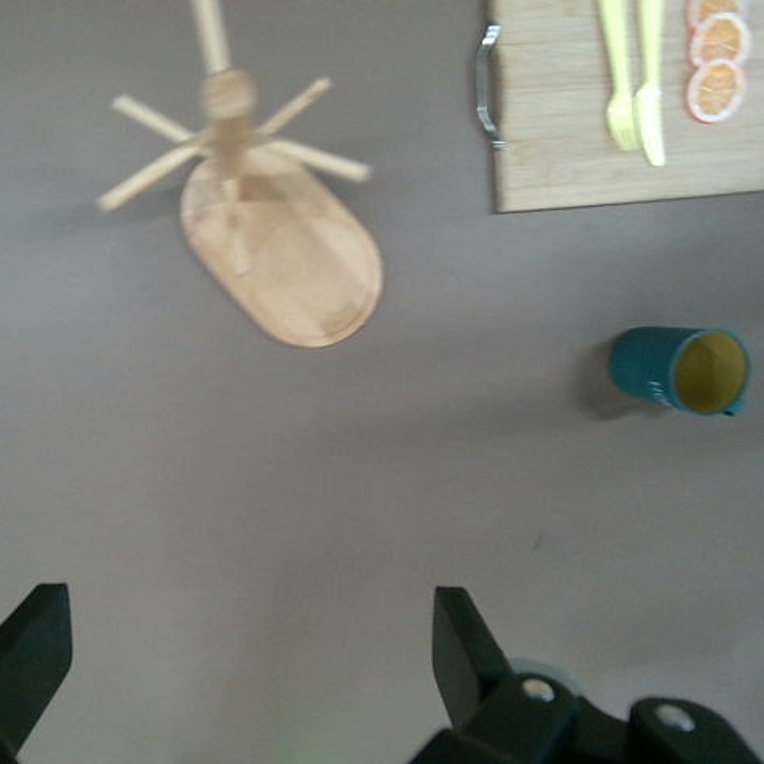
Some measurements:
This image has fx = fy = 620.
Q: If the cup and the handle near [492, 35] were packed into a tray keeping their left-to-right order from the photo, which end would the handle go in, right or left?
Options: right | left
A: left
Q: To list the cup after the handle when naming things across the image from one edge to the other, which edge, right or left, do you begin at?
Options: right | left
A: left
